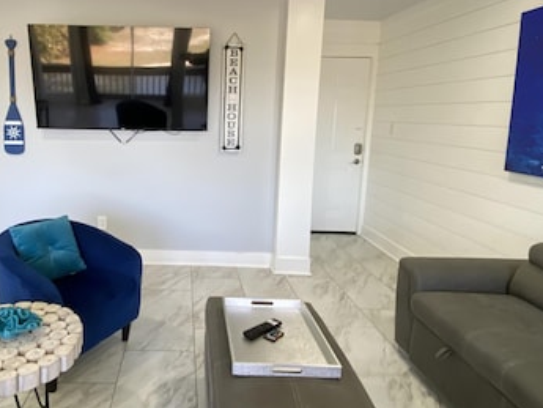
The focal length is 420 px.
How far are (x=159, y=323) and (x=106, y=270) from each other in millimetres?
584

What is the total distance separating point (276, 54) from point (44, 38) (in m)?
1.99

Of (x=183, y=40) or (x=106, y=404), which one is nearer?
(x=106, y=404)

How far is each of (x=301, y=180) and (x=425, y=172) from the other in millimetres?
1121

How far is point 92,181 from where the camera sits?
11.7 ft

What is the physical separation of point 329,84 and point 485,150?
198 centimetres

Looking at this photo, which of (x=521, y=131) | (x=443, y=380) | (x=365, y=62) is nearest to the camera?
(x=443, y=380)

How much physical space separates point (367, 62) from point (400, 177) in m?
1.42

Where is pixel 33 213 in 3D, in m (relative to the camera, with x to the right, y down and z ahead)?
(-2.19, 0.09, 3.50)

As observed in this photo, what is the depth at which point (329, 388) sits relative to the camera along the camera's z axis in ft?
5.26

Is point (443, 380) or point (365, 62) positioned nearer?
point (443, 380)

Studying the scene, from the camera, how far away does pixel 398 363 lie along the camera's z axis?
106 inches

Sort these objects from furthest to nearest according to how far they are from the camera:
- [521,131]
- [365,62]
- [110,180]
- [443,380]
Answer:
[365,62] → [110,180] → [521,131] → [443,380]

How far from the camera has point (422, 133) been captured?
4096 mm

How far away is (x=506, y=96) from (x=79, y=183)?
336cm

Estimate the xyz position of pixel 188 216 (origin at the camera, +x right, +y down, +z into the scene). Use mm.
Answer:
(-804, 111, 3833)

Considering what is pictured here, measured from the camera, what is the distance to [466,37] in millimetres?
3539

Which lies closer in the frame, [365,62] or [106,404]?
[106,404]

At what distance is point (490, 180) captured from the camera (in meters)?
3.35

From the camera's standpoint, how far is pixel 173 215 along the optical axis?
3.80m

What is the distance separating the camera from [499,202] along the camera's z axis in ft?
10.8

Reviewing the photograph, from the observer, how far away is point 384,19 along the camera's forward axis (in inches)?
187

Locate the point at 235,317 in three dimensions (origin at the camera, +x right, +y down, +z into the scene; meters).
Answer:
(-0.20, 0.55, 2.08)
